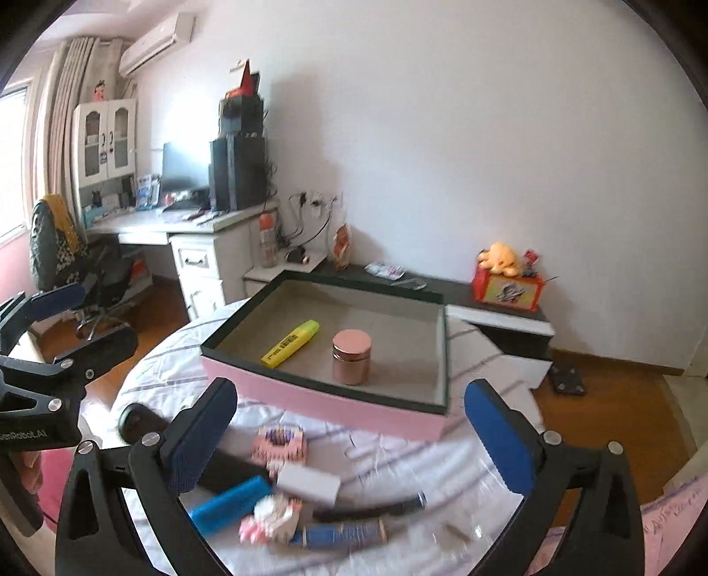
pixel 421,153 or the highlighter @ 290,343 in front:
the highlighter @ 290,343
distance between the white block @ 309,483 and the blue tube @ 230,500:
2.7 inches
measured distance the round table @ 398,448 to the jar @ 351,356:
4.3 inches
closest to lens, the white block @ 309,483 or the jar @ 351,356:
the white block
depth to the dark pen-like stick @ 366,513:
6.7 inches
